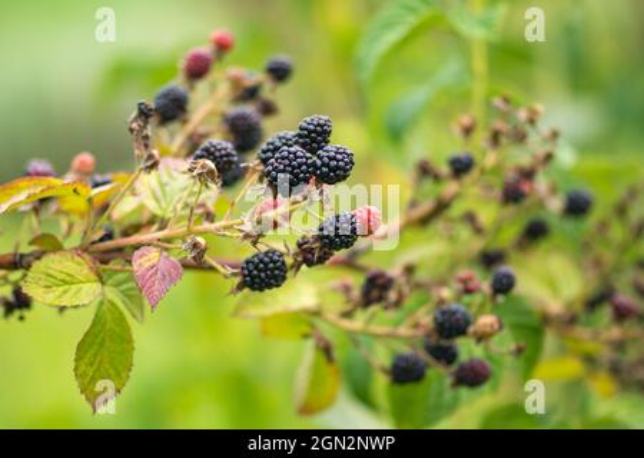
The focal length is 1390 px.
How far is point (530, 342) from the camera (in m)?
0.717
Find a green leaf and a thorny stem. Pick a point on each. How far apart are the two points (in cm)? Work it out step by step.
Green leaf: pixel (105, 355), depth ≈ 56.7 cm
Thorny stem: pixel (115, 202), depth ≈ 57.6 cm
Offset across the image ≈ 6.3 cm
Depth offset = 57.6 - 56.7 = 0.9 cm
Distance = sqrt(offset across the image^2 + depth offset^2) = sqrt(6.3^2 + 0.9^2) = 6.4 cm
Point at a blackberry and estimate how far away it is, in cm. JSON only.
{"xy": [289, 169], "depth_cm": 53.7}
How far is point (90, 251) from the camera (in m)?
0.575
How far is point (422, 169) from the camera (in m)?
0.736
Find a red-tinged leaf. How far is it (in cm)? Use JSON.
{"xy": [155, 272], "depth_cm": 54.2}
